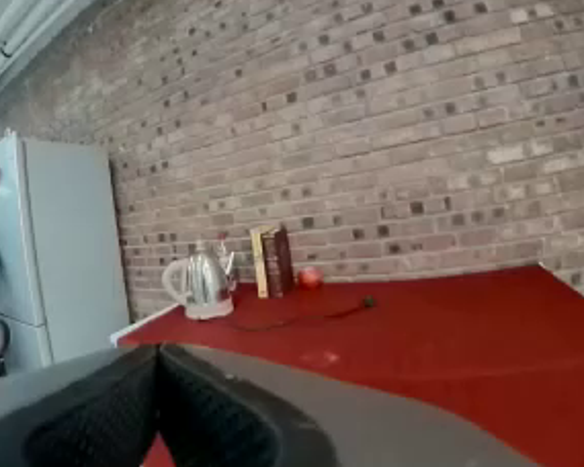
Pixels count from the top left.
whats closer to the camera the surface at (76, 275) or the surface at (48, 379)
the surface at (48, 379)
Report the depth value at the surface at (189, 93).
124.8 centimeters
Find the distance between the surface at (183, 107) and the camera.
126.8 centimeters
How far away from the viewer does the surface at (234, 402) sit?
7.3 centimeters
Tell me the distance from the camera to the surface at (412, 232).
110.2 centimeters
At what distance from the camera does the surface at (183, 386) appear?
9.0 centimeters
